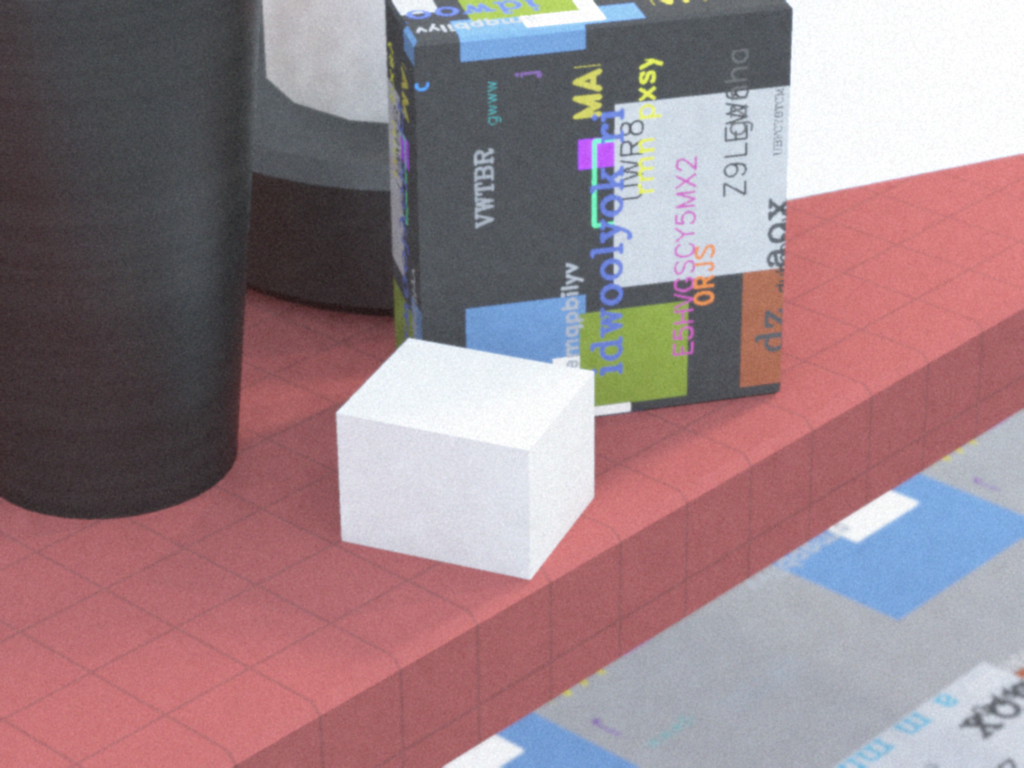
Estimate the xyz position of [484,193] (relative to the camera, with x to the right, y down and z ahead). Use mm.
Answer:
(-5, -36, 568)

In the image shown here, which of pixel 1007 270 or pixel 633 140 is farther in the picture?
pixel 1007 270

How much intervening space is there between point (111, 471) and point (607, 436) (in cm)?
9.9

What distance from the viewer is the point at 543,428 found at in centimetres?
53.8

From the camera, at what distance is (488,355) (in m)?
0.56

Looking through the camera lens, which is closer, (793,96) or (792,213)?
(792,213)

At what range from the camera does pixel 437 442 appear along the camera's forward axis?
538mm

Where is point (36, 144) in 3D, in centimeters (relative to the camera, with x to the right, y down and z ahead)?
(-8.2, -4.1, 52.0)

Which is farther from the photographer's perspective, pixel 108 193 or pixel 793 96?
pixel 793 96

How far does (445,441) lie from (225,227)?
0.06 meters

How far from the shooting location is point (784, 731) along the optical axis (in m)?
1.82

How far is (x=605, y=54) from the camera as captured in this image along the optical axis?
0.56 meters

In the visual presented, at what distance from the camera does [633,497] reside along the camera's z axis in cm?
57.0

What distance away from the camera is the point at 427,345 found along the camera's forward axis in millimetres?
567

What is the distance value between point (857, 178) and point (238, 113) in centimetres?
20.5

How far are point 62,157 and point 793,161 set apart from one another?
23.5 cm

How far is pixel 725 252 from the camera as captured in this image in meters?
0.59
